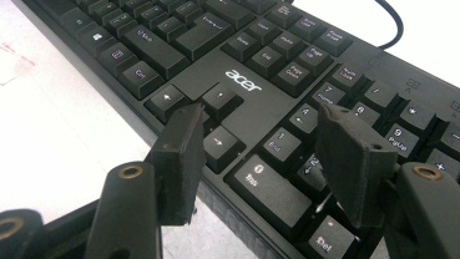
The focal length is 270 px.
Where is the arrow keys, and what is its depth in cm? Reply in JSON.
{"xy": [222, 102], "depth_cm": 13.8}
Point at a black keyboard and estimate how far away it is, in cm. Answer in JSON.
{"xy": [241, 77], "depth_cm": 15.1}
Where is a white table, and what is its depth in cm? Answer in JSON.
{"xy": [47, 128], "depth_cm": 15.2}
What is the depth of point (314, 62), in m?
0.15
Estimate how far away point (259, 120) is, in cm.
13.5
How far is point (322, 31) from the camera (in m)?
0.17
